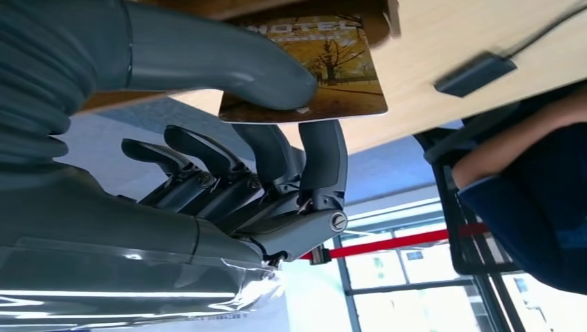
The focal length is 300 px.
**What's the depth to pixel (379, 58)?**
31.5 centimeters

